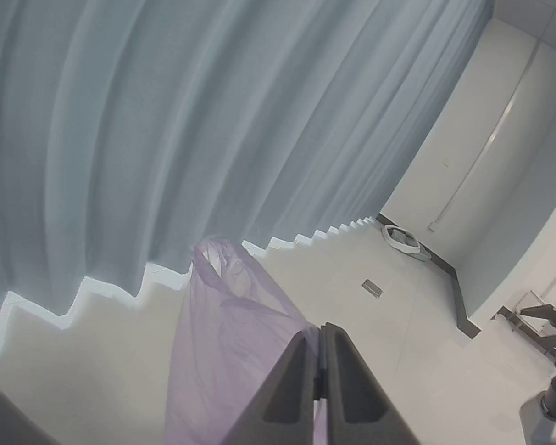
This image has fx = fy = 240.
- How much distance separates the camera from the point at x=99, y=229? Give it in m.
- 0.497 metres
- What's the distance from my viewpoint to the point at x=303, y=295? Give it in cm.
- 96.8 centimetres
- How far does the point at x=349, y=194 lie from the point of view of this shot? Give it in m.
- 1.409 metres
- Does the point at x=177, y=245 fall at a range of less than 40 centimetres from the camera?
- no
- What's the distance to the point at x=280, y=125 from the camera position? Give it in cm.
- 67.9 centimetres
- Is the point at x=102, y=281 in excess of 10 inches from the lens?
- yes
